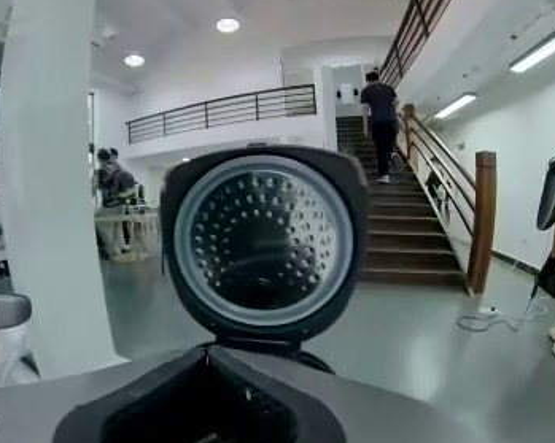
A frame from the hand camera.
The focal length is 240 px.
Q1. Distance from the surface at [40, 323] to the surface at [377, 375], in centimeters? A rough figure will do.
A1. 166 centimeters.

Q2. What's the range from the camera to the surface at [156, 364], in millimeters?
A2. 77 millimeters.

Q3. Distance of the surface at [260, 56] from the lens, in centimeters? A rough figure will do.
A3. 530 centimeters.

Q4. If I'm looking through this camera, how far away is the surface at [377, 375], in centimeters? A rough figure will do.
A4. 128 centimeters.

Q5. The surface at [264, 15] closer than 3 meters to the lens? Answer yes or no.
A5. No.

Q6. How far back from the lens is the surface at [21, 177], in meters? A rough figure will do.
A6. 0.40 meters.

